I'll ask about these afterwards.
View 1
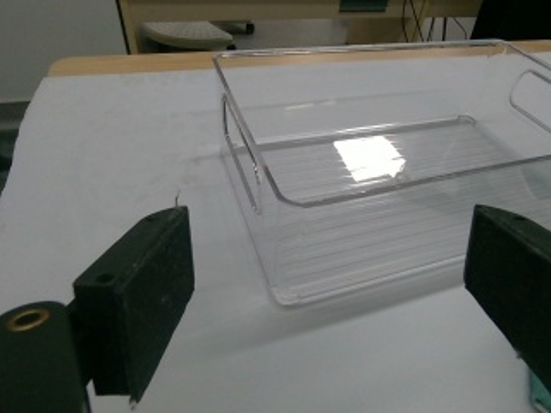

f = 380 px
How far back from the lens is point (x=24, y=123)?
roughly 31.5 cm
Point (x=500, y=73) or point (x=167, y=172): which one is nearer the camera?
point (x=167, y=172)
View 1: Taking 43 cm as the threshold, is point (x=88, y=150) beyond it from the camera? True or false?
false
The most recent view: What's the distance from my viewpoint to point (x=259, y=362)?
roughly 18.1 cm
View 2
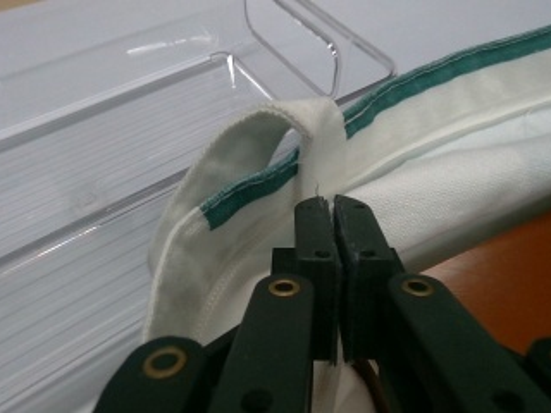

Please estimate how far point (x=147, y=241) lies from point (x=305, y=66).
roughly 16.4 cm
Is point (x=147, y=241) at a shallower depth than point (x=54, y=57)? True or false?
true
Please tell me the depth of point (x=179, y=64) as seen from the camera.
roughly 26.6 cm
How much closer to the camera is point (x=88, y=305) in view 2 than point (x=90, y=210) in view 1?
7.7 cm
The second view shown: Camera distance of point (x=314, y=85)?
roughly 25.3 cm
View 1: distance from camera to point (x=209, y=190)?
roughly 26.8 cm
